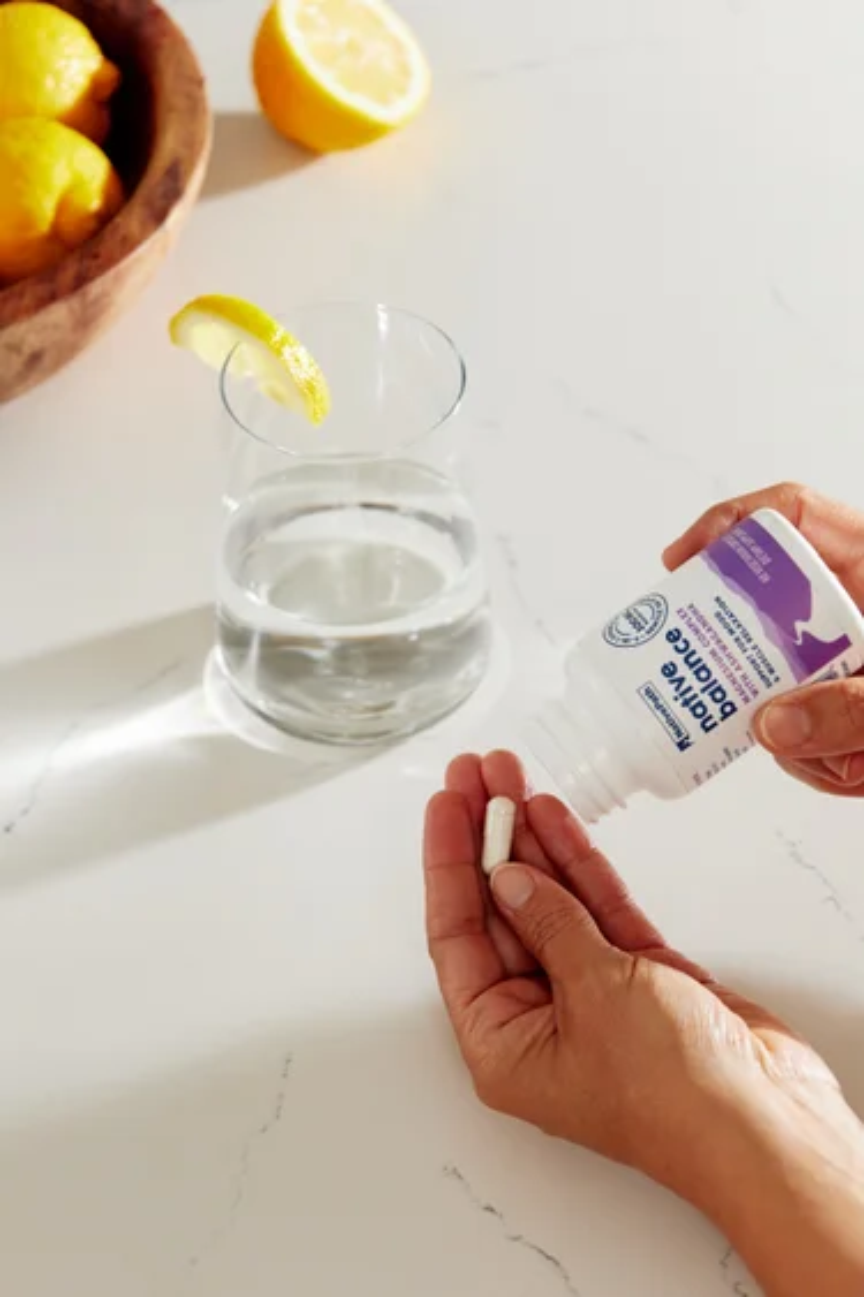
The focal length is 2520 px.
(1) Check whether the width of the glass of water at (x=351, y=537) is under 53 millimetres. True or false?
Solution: False.
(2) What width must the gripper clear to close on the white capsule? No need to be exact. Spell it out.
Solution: Eight millimetres.
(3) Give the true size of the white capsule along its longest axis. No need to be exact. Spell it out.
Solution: Twenty millimetres.
